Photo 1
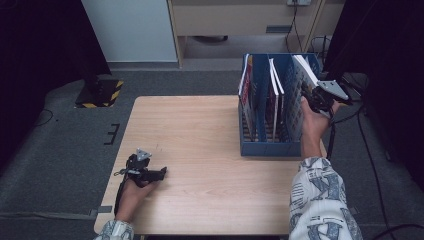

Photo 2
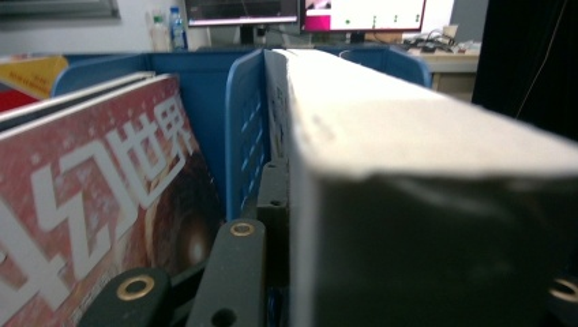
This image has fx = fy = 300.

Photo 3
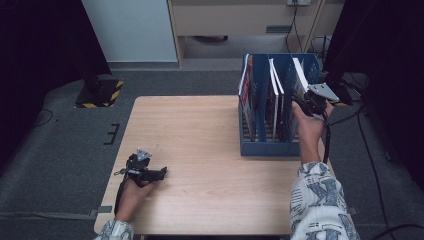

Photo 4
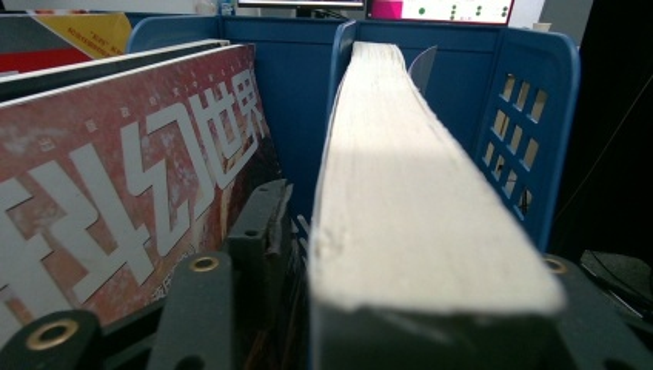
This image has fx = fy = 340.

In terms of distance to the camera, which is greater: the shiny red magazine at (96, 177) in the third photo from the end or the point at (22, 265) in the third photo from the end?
The more distant is the shiny red magazine at (96, 177) in the third photo from the end.
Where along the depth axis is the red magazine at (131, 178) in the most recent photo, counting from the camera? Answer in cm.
It's roughly 9.4 cm from the lens.
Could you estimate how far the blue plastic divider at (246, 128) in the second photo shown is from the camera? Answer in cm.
That's 15.3 cm.
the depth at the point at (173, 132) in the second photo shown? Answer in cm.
Approximately 18.6 cm.
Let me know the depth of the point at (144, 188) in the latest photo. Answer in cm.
I'd estimate 9.8 cm.
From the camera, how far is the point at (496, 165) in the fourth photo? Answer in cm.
Depth: 17.6 cm.
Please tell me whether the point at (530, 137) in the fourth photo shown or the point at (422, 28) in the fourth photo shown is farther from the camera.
The point at (422, 28) in the fourth photo shown is deeper.
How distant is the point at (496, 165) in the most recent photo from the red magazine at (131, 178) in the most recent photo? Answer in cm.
About 16.7 cm apart.
